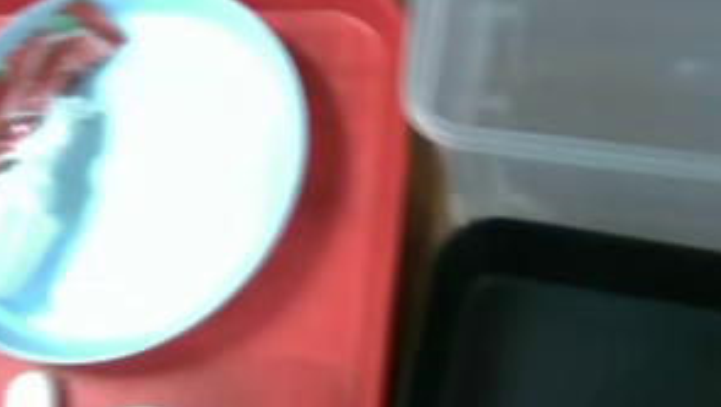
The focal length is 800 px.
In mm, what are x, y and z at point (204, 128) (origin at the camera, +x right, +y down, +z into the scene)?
(-71, -34, 367)

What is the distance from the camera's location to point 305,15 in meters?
0.383

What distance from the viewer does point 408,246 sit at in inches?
13.08

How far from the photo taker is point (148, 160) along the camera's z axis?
1.203 ft

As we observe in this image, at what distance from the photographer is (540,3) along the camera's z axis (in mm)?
359

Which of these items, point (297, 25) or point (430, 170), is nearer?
point (430, 170)

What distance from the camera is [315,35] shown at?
37.8 cm

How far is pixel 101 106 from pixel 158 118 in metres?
0.031

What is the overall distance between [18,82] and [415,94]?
0.719 feet

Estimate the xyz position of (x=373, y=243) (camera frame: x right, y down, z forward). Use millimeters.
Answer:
(6, 17, 332)

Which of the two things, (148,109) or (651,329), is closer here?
(651,329)

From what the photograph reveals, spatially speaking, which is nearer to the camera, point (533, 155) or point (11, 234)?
point (533, 155)

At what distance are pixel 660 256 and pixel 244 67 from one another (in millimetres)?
202

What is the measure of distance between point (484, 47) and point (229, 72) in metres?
0.117

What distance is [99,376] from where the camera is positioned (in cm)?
33.5

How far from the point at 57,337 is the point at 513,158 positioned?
0.214 metres

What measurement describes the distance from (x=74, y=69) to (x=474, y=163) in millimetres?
222

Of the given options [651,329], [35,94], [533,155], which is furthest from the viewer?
[35,94]

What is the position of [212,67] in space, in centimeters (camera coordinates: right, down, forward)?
(-6.9, -6.4, 37.7)

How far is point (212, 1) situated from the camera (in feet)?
1.228

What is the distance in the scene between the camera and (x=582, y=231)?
0.286 metres

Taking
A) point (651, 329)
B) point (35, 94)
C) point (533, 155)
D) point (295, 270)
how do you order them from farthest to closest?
point (35, 94) → point (295, 270) → point (651, 329) → point (533, 155)

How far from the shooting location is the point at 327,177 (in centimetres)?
35.0
